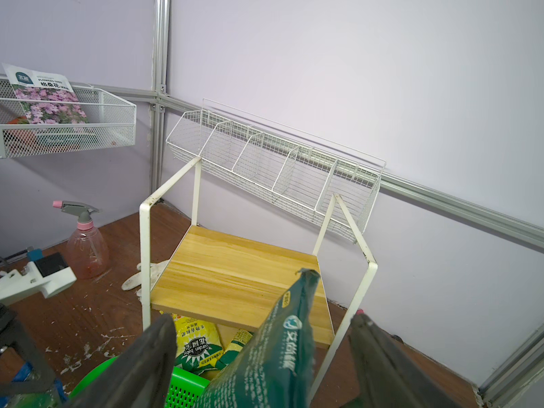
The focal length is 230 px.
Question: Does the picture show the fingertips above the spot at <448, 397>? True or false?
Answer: True

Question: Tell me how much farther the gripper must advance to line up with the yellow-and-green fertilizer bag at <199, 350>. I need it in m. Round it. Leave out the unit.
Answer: 0.20

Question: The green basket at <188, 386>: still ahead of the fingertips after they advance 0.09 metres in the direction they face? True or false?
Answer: True

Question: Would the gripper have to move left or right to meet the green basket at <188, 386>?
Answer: left

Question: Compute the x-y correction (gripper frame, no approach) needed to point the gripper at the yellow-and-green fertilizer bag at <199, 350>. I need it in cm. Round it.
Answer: left by 12, down by 35

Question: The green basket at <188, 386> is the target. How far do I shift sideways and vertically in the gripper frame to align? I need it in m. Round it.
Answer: left by 0.11, down by 0.31

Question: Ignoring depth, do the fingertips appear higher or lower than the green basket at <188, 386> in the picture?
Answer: Higher

